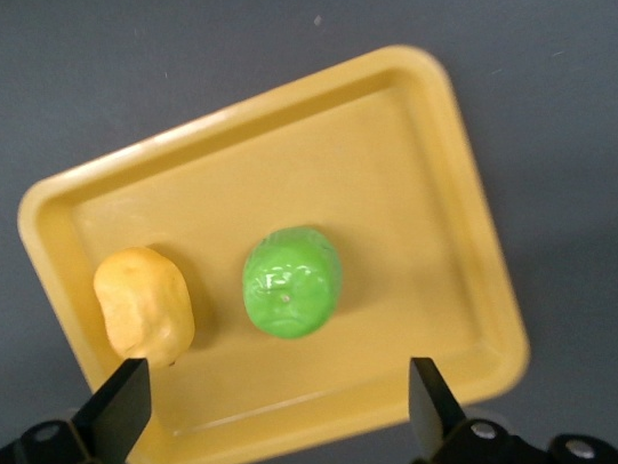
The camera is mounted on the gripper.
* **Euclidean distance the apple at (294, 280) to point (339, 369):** 124 mm
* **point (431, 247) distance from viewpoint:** 333 mm
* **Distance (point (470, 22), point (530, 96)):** 67 mm
